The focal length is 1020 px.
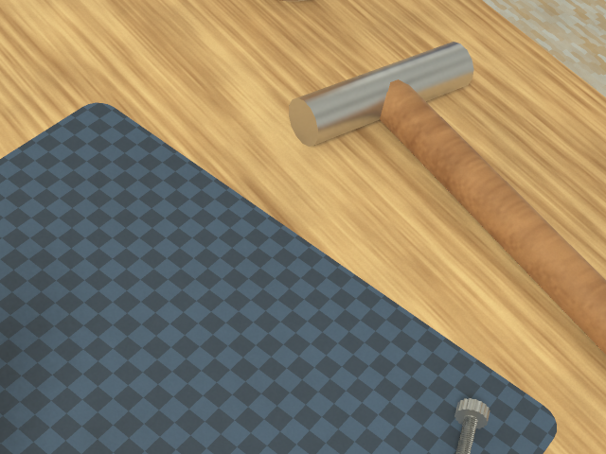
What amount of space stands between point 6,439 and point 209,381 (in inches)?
3.39

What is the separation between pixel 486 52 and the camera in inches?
24.46

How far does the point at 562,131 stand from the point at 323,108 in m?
0.149

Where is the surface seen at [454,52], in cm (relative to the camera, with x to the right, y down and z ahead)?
(8.6, -9.8, 57.4)

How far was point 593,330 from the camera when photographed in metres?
0.472

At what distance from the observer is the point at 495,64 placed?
615 millimetres

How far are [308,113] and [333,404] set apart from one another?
16.2cm

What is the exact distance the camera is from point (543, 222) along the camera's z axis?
1.634 ft

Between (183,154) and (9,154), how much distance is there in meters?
0.086

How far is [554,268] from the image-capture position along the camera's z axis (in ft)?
1.589

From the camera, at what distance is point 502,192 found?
1.664ft

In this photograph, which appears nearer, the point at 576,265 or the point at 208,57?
the point at 576,265

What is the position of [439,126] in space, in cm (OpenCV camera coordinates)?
(7.2, -5.3, 53.3)

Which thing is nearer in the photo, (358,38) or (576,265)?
(576,265)

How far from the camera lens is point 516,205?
1.649 ft

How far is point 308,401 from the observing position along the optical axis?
1.450 feet
